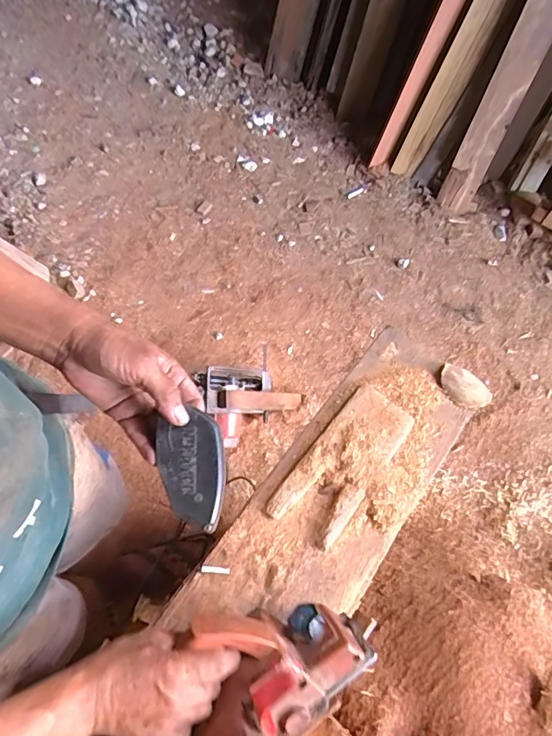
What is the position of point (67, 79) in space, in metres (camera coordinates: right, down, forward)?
(-0.999, -1.382, 2.205)

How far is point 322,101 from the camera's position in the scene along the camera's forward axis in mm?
2073

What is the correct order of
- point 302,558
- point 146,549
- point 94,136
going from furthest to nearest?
point 94,136 → point 146,549 → point 302,558

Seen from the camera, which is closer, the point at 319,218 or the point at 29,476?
the point at 29,476

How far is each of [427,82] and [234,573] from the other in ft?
5.620

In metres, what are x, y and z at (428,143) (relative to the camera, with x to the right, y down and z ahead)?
(0.575, -0.844, 1.731)

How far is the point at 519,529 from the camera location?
1.269m

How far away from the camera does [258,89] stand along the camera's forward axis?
2190 millimetres

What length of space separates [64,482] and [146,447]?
0.180 meters

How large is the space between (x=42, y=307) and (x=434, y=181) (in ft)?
6.053

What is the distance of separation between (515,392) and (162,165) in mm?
1639

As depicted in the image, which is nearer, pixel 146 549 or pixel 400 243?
pixel 146 549

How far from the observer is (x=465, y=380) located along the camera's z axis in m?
0.799

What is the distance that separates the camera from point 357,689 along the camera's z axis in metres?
0.843

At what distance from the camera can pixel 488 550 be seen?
3.872 ft

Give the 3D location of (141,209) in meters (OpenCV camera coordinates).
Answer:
(-0.541, -0.636, 1.847)

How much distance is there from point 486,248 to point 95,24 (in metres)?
2.180

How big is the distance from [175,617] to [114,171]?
183.9cm

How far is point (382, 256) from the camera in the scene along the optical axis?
5.838 ft

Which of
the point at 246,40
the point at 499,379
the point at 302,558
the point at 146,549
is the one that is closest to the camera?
the point at 302,558

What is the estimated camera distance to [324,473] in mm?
695

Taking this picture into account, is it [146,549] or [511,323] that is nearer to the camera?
[146,549]

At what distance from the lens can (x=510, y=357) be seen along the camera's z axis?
63.34 inches
